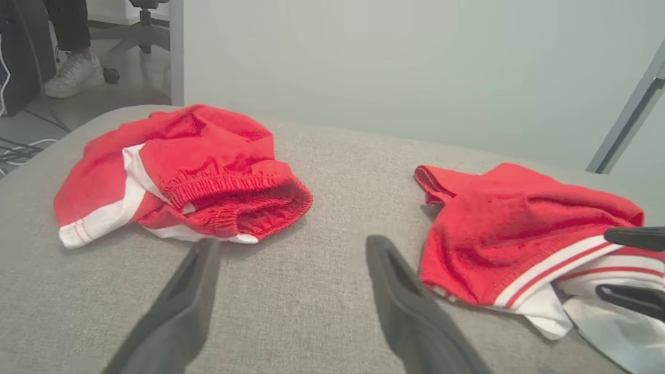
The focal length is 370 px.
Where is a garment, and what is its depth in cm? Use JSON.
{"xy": [180, 175], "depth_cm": 26.9}
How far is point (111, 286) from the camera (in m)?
0.234
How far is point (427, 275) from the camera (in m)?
0.261
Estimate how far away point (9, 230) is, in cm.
26.7
